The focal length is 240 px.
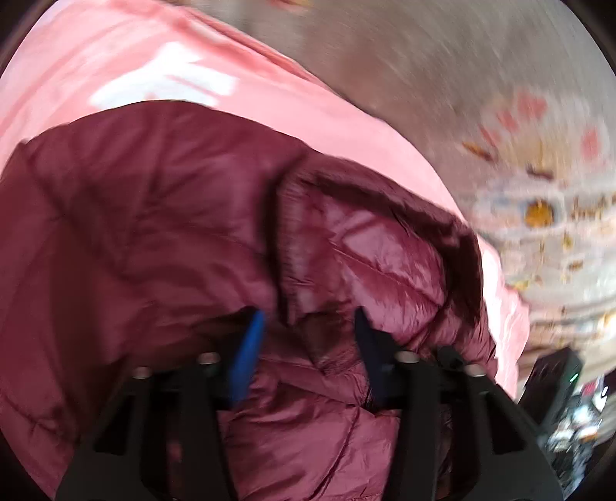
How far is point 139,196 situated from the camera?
91 mm

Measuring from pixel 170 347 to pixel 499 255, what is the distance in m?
0.608

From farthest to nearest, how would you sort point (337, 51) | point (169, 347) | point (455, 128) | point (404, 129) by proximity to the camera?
point (404, 129), point (455, 128), point (337, 51), point (169, 347)

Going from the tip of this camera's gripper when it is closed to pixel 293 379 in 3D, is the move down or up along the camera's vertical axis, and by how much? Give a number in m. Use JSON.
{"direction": "down", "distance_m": 0.037}

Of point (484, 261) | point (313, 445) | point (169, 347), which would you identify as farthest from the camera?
point (484, 261)

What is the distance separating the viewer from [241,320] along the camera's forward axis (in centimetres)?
11.1

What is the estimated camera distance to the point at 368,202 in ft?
0.495

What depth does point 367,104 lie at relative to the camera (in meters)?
0.215

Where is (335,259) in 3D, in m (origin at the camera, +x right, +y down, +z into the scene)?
(0.016, 0.005, 0.139)

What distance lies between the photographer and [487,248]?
388 millimetres

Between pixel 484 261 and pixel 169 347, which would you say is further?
pixel 484 261

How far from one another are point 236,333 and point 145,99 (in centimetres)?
16.3

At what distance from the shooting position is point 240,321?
111mm

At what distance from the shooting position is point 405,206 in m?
0.148

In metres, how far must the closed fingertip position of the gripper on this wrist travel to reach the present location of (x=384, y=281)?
0.075

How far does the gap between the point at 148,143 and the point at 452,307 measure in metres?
0.288

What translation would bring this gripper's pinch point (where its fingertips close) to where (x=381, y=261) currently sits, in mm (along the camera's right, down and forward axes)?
(56, -26, 45)

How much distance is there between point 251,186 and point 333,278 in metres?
0.067

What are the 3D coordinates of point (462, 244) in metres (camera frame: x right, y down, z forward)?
(0.148, -0.005, 0.193)

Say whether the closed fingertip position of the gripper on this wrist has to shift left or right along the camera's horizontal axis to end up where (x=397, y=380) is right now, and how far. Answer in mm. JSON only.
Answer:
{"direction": "right", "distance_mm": 30}

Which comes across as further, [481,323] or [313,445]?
[481,323]

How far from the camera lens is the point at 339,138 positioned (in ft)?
0.644

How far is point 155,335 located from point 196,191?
0.236 feet

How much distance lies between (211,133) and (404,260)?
0.171 m

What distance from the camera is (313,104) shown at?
0.195m

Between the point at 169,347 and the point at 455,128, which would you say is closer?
the point at 169,347

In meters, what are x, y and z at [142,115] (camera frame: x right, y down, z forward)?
(-0.093, -0.076, 0.093)
